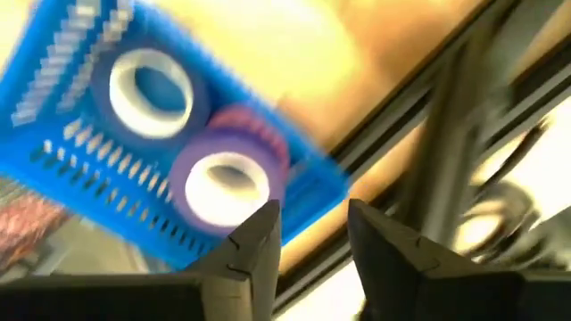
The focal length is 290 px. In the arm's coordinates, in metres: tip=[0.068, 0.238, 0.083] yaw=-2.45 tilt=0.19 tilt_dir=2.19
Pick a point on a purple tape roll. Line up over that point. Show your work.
Purple tape roll: at (227, 182)
Spot straight below the gripper: (312, 150)
Gap right in the image ≈ -0.047 m
Gap up in the image ≈ -0.024 m
Image right, in the arm's axes = (cos(yaw), sin(yaw)) = (cos(-2.45), sin(-2.45)) = (-0.770, -0.638)
Image up, in the arm's axes = (-sin(yaw), cos(yaw)) = (0.638, -0.770)
Move = gap right × image right + gap up × image up = -0.047 × (-0.770, -0.638) + (-0.024) × (0.638, -0.770) = (0.021, 0.048) m
Target = tip + move = (0.068, 0.238) + (0.021, 0.048) = (0.089, 0.286) m
Distance to move = √(0.021² + 0.048²) = 0.052 m
Already lined up (within 0.02 m)? 0.052 ≥ 0.02, so no
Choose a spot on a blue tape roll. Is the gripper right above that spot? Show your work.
Blue tape roll: at (150, 89)
Spot straight below the gripper: (312, 150)
Gap right in the image ≈ -0.098 m
Gap up in the image ≈ 0.018 m
Image right, in the arm's axes = (cos(yaw), sin(yaw)) = (cos(-2.45), sin(-2.45)) = (-0.770, -0.638)
Image up, in the arm's axes = (-sin(yaw), cos(yaw)) = (0.638, -0.770)
Move = gap right × image right + gap up × image up = -0.098 × (-0.770, -0.638) + 0.018 × (0.638, -0.770) = (0.087, 0.049) m
Target = tip + move = (0.068, 0.238) + (0.087, 0.049) = (0.155, 0.287) m
Distance to move = √(0.087² + 0.049²) = 0.100 m
Lined up (within 0.02 m)? 0.100 ≥ 0.02, so no
